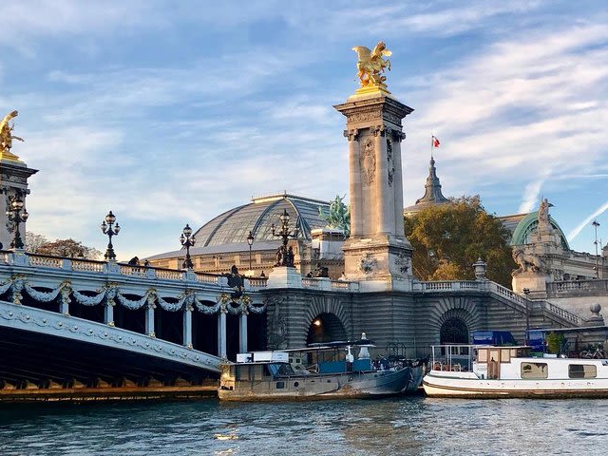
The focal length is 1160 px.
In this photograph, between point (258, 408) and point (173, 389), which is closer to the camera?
point (258, 408)

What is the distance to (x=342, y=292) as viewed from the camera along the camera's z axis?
245 ft

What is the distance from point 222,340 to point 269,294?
5.01 m

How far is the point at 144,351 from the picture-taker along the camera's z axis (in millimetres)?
61021

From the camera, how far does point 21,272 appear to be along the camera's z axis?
55.7m

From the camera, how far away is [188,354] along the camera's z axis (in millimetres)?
64008

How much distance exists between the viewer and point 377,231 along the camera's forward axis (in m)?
76.8

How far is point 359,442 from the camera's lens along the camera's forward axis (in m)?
41.1

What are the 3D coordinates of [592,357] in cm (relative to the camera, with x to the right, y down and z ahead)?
(1524, 685, 6167)

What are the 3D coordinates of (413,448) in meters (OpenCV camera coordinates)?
(3.66, 7.37, 38.88)

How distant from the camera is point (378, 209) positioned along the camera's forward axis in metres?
76.6

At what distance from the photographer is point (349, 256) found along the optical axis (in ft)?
255

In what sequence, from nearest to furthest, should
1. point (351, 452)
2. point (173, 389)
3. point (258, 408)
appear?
point (351, 452) < point (258, 408) < point (173, 389)

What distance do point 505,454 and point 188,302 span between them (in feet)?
103

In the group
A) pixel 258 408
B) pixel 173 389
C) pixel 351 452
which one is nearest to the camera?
pixel 351 452

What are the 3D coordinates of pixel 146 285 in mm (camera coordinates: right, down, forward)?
(-8534, 3120, 63113)

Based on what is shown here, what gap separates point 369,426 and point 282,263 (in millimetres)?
26679

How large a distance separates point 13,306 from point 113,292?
792 centimetres

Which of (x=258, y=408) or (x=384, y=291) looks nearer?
(x=258, y=408)

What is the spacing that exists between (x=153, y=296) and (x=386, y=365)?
44.2ft

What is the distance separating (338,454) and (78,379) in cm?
3329

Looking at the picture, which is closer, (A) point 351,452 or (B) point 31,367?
(A) point 351,452

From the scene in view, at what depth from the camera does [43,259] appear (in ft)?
191
